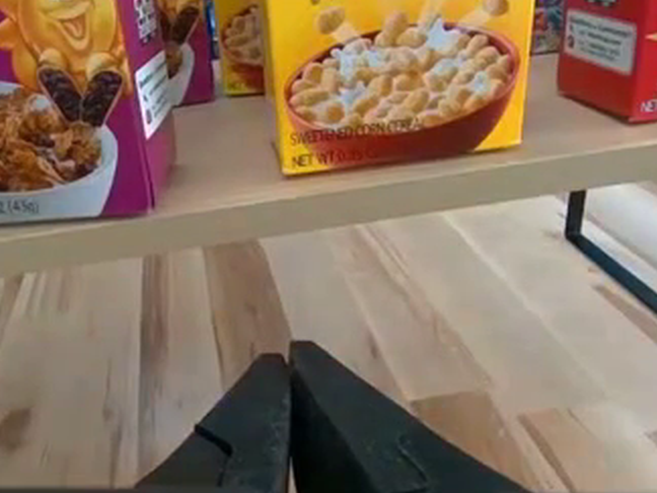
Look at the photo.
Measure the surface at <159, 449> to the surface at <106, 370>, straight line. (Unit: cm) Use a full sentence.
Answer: Measured in 3D, the distance from the surface at <159, 449> to the surface at <106, 370> is 7.6 cm.
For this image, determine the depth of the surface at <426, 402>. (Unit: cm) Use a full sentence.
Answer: The surface at <426, 402> lies at roughly 33.5 cm from the camera.
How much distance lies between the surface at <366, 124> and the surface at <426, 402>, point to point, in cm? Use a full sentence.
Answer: Measured in 3D, the distance from the surface at <366, 124> to the surface at <426, 402> is 18.2 cm.
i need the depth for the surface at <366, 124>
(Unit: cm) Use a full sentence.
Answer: The distance from the camera to the surface at <366, 124> is 19.6 cm.
